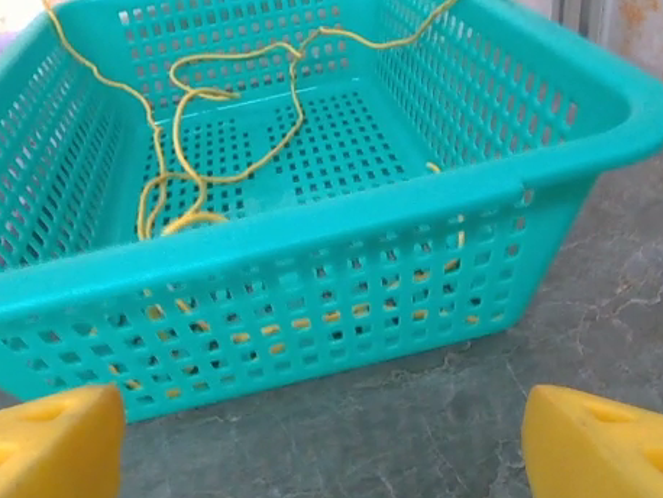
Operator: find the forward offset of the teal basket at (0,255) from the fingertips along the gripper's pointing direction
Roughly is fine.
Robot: 0.13 meters
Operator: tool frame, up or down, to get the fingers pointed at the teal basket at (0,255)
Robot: down
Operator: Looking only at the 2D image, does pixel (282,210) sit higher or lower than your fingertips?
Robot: higher
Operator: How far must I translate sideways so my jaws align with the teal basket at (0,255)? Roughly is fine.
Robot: left: 0.13 meters
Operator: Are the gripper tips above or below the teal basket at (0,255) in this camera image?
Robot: below
